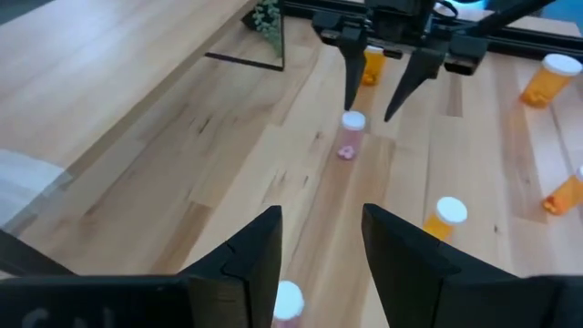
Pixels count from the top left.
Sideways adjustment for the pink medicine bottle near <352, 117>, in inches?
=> right: 2.2
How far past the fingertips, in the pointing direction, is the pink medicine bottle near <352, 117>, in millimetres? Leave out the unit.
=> 239
